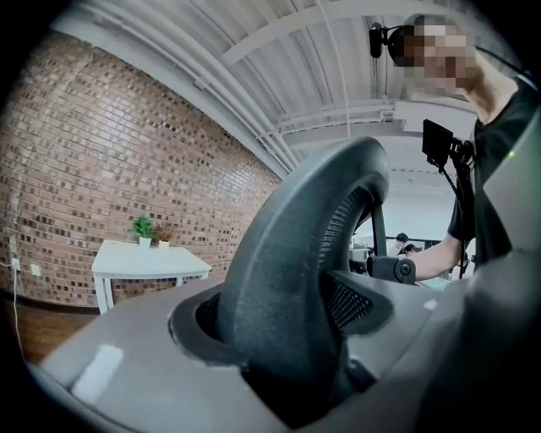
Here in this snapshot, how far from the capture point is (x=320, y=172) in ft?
0.204

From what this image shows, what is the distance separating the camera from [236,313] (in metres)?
0.052

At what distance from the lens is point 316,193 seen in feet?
0.206

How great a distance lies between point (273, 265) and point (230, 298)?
0.089 feet

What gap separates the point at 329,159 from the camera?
63 millimetres

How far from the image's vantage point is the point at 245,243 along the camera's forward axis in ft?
0.201

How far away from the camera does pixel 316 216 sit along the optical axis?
0.064m

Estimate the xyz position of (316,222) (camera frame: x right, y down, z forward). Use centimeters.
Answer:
(2.3, 0.4, 6.4)

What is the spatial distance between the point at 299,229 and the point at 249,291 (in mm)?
38

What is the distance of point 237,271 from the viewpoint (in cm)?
5.8

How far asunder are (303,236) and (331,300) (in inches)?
2.30

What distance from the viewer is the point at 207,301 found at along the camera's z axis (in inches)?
2.21

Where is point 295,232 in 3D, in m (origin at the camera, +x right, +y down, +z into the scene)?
(0.011, 0.008, 0.061)

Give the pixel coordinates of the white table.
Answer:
(144, 260)

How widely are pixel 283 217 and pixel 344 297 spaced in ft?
0.209
